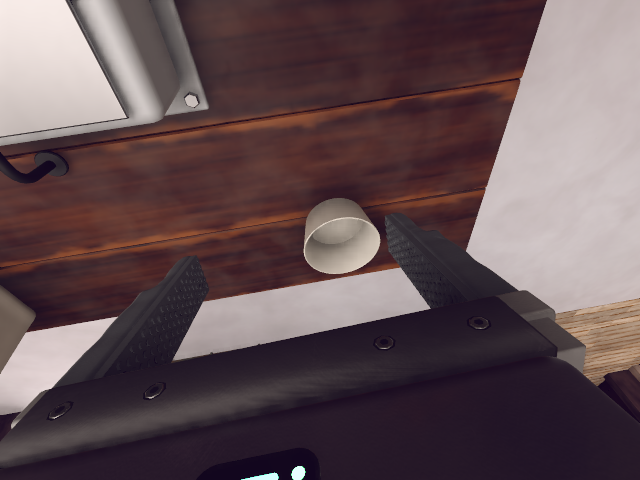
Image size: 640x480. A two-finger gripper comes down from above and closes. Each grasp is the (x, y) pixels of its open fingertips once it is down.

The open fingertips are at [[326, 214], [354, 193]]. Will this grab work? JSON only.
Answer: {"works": false, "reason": "slips"}

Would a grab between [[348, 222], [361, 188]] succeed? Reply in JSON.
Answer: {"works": true}

